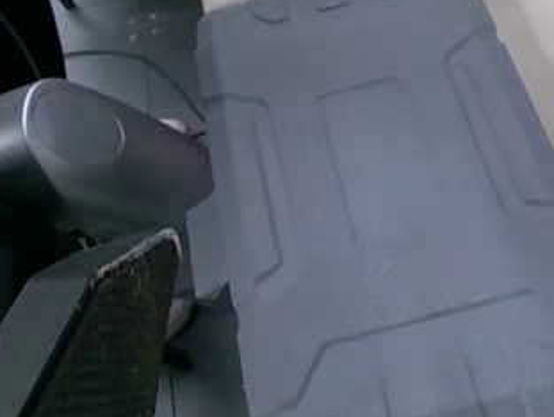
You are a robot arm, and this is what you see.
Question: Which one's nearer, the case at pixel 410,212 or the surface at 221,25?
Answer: The case at pixel 410,212

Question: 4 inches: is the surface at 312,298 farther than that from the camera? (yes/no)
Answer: Yes

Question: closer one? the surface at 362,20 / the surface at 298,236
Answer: The surface at 298,236

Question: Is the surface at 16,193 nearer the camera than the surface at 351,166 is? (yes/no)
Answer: No

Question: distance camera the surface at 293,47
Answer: About 10.3 inches

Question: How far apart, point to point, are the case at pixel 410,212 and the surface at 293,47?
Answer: About 3.5 inches

